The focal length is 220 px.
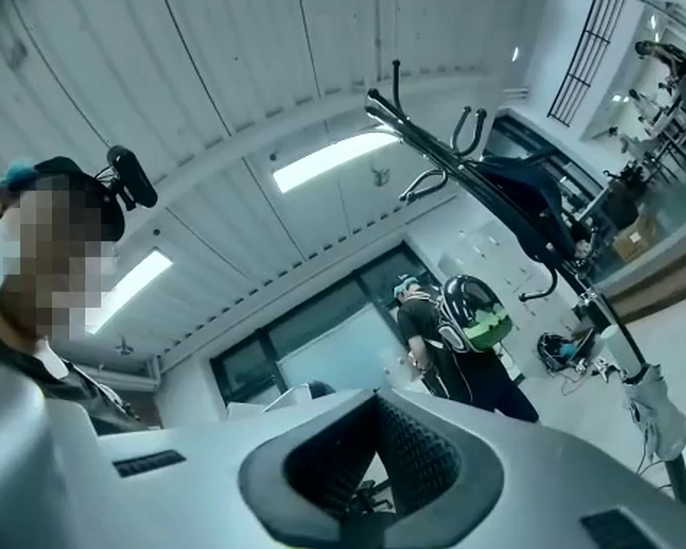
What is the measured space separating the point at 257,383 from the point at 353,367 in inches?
58.16

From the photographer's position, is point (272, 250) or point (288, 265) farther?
point (288, 265)

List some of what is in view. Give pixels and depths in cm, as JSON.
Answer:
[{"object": "umbrella", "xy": [523, 198], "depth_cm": 35.3}]

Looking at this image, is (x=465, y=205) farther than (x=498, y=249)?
Yes

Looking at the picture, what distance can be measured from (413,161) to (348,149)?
4.635ft

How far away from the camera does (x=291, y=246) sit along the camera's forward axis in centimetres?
283.3

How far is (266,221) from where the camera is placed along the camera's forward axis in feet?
7.650

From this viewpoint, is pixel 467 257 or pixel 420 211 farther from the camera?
pixel 420 211

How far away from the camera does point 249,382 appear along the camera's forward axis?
3.090 meters

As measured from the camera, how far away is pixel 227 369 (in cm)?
324.7

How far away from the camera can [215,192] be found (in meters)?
1.780

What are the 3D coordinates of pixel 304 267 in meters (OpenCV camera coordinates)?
(-0.580, -0.097, 3.255)

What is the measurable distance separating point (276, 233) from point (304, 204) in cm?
46.9

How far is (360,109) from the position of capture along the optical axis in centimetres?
175.1

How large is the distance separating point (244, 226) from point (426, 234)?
2.568 metres

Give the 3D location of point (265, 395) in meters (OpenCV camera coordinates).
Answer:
(-1.192, 1.756, 2.941)

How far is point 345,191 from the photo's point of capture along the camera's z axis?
100.77 inches

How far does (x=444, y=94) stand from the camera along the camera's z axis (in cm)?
188.8
